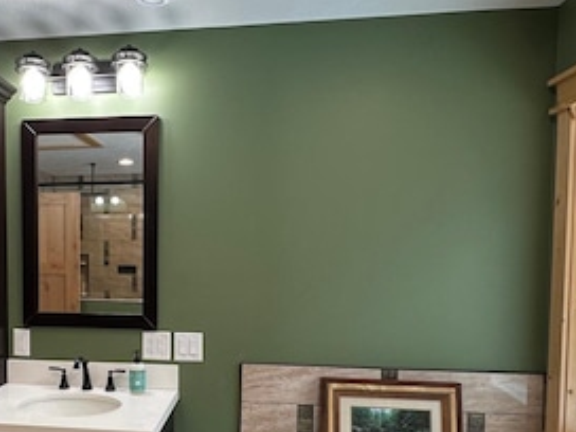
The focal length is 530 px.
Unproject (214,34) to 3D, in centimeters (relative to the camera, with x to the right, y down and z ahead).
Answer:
(-34, -74, 231)

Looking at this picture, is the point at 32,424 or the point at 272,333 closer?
the point at 32,424

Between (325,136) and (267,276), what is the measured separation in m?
0.62

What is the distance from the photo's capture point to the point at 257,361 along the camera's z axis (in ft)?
7.30

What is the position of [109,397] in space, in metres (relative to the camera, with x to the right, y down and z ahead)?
(-0.75, 0.76, 2.04)

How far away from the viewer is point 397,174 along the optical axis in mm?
2335

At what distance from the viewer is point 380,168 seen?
7.65 feet

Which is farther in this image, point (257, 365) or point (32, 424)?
point (257, 365)

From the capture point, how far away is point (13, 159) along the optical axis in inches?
86.2

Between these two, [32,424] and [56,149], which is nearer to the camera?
[32,424]

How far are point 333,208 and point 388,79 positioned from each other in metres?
0.55

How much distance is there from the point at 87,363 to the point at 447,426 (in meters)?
1.50

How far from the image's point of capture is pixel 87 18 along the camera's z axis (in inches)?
83.3

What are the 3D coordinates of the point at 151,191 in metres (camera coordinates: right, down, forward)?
(-0.60, -0.10, 2.22)

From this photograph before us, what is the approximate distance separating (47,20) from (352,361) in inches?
73.8

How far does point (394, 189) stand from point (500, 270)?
52 centimetres

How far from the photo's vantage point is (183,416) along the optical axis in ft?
7.10

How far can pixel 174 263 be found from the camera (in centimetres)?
222

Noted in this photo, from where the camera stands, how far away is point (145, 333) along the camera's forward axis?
7.16ft

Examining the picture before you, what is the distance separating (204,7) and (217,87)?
313 millimetres

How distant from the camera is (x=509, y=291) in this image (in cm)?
233
